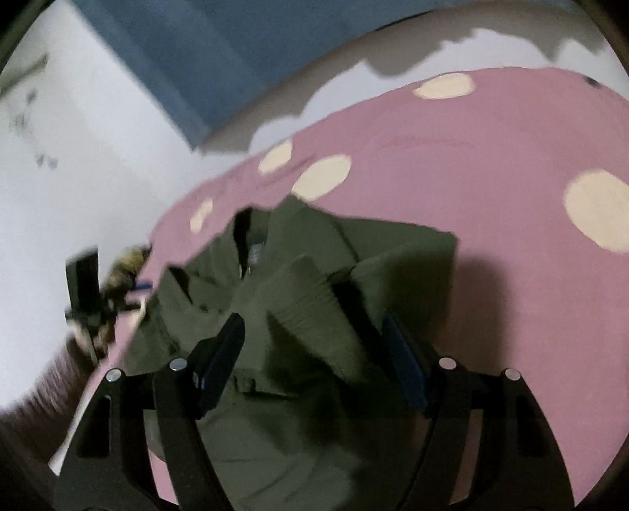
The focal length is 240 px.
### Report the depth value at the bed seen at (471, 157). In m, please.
0.251 m

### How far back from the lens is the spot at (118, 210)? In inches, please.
40.4 in

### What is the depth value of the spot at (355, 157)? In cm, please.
37.5 cm

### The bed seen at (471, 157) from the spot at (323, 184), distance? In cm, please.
23.3 cm

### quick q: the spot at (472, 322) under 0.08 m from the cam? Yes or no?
no

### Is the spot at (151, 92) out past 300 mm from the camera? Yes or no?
yes

